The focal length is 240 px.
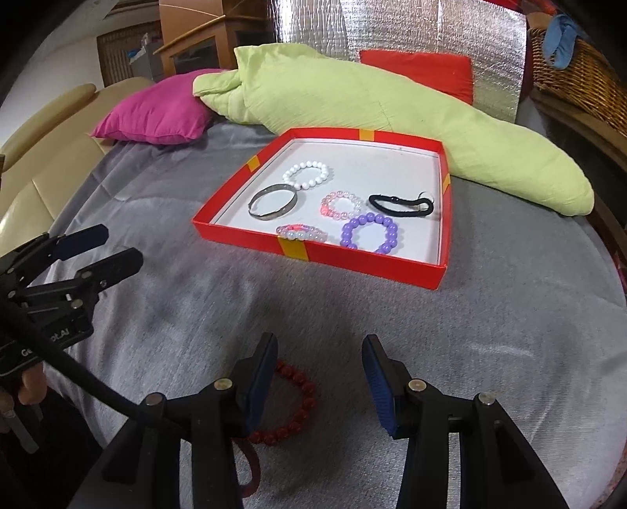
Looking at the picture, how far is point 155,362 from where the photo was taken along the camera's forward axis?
16.5 cm

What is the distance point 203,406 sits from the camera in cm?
6.4

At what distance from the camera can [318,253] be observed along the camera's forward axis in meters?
0.205

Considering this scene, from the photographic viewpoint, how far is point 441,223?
0.219 metres

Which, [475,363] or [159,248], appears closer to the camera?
[475,363]

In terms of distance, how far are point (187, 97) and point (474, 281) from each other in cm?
67.9

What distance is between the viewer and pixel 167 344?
0.175 m

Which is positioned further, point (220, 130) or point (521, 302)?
point (220, 130)

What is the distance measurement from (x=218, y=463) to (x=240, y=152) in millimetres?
509

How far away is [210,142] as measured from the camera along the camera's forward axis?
1.612 feet

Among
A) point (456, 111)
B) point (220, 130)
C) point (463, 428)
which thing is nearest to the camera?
point (463, 428)

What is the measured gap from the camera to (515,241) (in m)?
0.223

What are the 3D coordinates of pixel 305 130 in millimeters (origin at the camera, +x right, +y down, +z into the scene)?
(-22, -259, 371)

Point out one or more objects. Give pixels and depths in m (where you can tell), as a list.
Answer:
- white bead bracelet (307, 175)
- metal bangle (272, 203)
- purple bead bracelet (370, 232)
- red tray (353, 264): 0.200 m
- beige sofa (43, 157)
- red bead bracelet (292, 407)

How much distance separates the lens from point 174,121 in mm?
409

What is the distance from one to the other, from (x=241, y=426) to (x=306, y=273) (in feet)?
0.510

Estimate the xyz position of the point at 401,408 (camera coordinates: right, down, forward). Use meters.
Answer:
(0.029, 0.046, 0.070)

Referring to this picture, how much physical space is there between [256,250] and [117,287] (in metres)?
0.187
